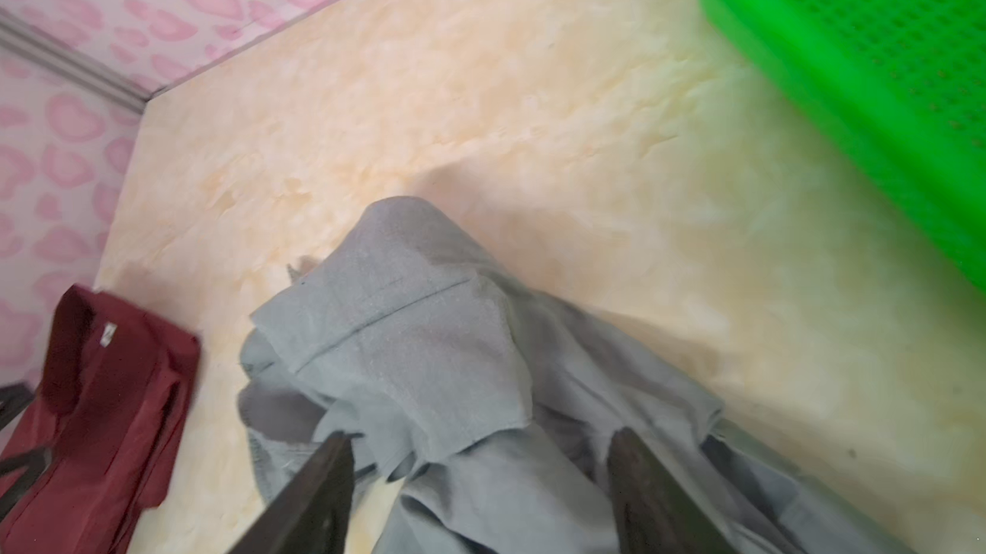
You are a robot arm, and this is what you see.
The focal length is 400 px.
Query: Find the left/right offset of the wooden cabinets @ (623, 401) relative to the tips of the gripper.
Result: no wooden cabinets visible
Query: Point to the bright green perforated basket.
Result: (895, 54)
